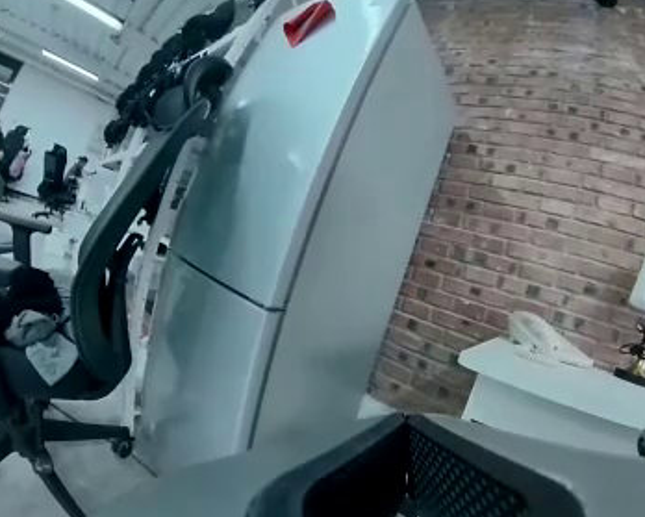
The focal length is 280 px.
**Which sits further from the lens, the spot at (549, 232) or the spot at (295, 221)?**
It would be the spot at (549, 232).

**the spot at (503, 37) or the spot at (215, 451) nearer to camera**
The spot at (215, 451) is closer.

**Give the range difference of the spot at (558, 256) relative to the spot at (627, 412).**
The spot at (558, 256) is 19.2in farther back.

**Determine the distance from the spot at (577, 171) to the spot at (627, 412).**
Estimated: 33.0in.

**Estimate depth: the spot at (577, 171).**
Roughly 25.8in.

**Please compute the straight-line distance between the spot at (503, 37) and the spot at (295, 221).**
Looks like 51.6in.

